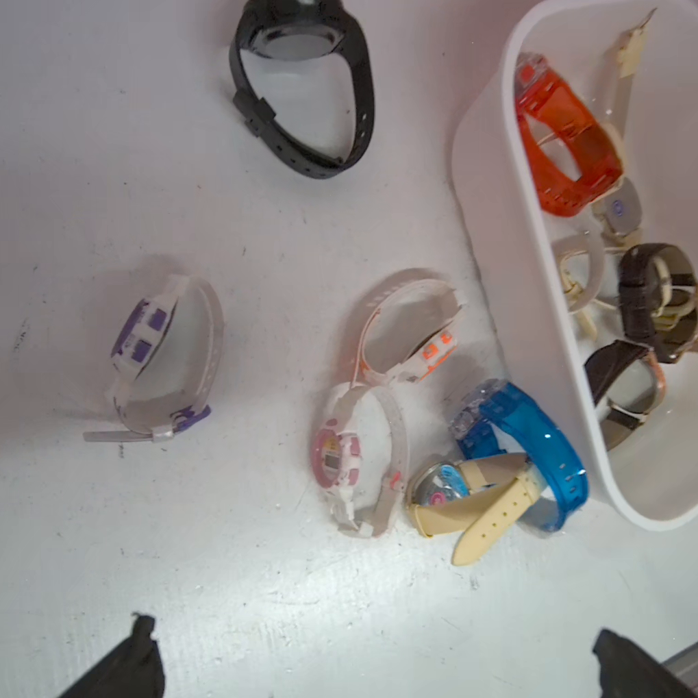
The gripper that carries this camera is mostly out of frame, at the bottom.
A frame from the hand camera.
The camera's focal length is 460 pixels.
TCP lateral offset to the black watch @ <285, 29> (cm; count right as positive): -3.7
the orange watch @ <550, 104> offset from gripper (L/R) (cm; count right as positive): 9.6
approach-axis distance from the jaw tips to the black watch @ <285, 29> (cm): 18.0
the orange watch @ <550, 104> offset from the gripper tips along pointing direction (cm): 22.5
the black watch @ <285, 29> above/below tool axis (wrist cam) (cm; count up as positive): 13.3
